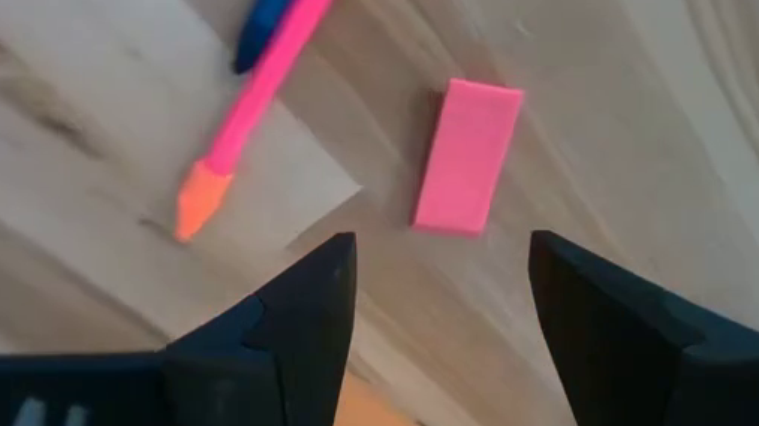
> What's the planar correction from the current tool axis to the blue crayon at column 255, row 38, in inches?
left 1.9 in, up 1.7 in
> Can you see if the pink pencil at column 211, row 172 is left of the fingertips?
yes
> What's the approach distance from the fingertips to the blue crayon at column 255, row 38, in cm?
approx. 3.2 cm
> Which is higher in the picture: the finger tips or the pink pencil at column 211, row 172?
the pink pencil at column 211, row 172
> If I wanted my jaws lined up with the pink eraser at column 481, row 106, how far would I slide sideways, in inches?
right 0.5 in
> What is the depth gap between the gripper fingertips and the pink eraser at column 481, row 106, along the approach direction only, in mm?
approx. 39 mm
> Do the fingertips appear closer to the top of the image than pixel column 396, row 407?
yes
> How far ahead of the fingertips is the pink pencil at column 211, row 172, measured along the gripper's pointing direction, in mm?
approx. 33 mm
